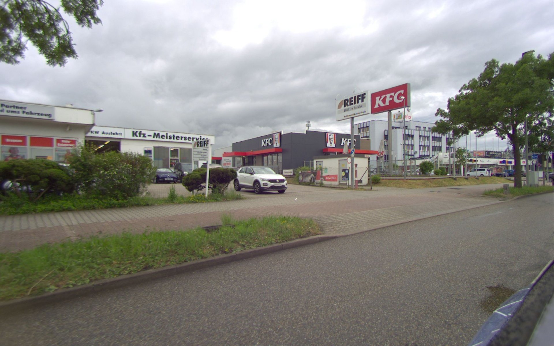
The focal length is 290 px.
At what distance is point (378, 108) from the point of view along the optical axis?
4357 centimetres

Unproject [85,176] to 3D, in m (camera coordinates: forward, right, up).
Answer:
(9.61, -6.31, -0.20)

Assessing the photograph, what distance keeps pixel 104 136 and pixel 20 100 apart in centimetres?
825

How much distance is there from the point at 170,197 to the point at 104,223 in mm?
4287

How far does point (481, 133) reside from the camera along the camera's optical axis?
60.6 feet

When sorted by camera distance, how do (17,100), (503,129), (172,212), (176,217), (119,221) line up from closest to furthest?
(119,221), (176,217), (172,212), (17,100), (503,129)

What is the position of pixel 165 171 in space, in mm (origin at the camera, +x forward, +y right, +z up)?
(23539, -8859, -135)

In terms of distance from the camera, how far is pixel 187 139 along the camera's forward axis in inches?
1119

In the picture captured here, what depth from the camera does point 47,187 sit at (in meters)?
9.01

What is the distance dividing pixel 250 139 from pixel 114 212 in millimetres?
37398

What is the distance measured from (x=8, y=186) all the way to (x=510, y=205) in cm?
1881

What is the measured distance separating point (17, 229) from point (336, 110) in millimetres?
18639

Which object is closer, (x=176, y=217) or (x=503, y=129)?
(x=176, y=217)

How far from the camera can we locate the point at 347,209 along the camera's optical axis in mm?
9857

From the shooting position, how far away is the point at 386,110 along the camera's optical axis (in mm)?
42419

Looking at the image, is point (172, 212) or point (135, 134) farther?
point (135, 134)

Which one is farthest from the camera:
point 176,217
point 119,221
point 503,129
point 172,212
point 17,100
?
point 503,129

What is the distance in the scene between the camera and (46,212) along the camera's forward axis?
820 cm

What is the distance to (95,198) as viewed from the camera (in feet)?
31.7

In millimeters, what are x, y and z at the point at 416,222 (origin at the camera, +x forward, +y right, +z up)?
(8287, 4133, -1458)

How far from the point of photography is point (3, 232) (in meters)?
5.80

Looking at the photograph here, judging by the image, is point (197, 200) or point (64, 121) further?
point (64, 121)

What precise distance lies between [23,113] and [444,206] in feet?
71.4
